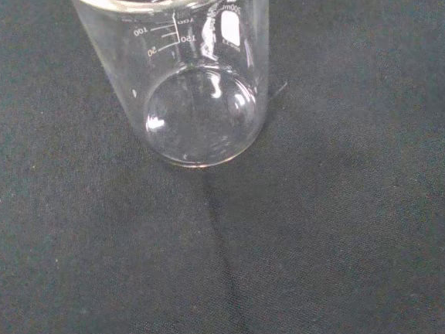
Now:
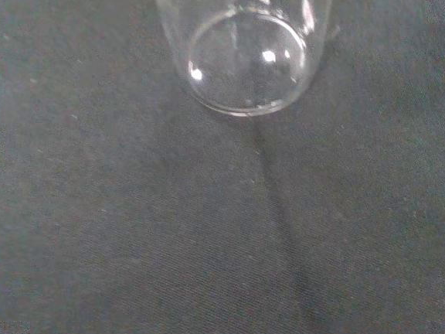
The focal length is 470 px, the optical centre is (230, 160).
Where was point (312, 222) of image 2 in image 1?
[254, 272]
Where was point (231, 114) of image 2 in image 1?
[182, 165]
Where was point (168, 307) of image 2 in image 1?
out of view
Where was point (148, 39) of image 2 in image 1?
[108, 91]
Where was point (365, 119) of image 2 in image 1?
[308, 171]
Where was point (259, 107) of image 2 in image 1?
[209, 158]
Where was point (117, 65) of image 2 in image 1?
[77, 116]
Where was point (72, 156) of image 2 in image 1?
[29, 207]
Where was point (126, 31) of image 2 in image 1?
[87, 83]
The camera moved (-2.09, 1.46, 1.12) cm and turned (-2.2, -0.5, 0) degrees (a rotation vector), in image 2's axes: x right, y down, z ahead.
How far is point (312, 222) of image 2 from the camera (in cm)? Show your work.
Same point in image 1: (254, 272)
Lens distortion: small
Corrected for the turn = (254, 272) rotated by (2.2, 0.5, 0) degrees = (258, 253)
Shift in x = 258 - 312 = -54 px
Pixels from centre = 258 - 230 = 28 px
Depth = (focal length * move right - pixels from centre * move ahead) / shift = (470 * (-2.09) - 28 * 1.12) / (-54) = (-982.3 - 31.36) / (-54) = -1013.66 / (-54) = 18.8 cm
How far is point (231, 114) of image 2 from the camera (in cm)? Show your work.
Same point in image 1: (182, 165)
Lens distortion: small
Corrected for the turn = (182, 165) rotated by (2.2, 0.5, 0) degrees = (186, 147)
Shift in x = 186 - 231 = -45 px
Pixels from centre = 186 - 230 = -44 px
Depth = (focal length * move right - pixels from centre * move ahead) / shift = (470 * (-2.09) - (-44) * 1.12) / (-45) = (-982.3 - (-49.28)) / (-45) = -933.02 / (-45) = 20.7 cm
